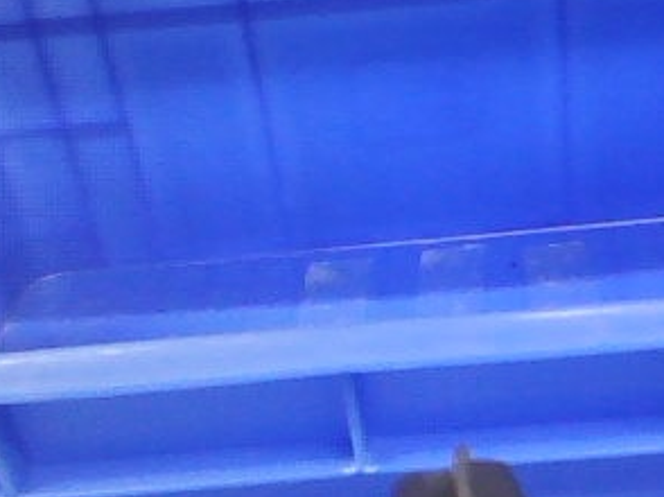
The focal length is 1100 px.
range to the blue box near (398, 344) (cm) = 19.9
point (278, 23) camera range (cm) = 48.2
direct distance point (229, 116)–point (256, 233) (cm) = 6.1
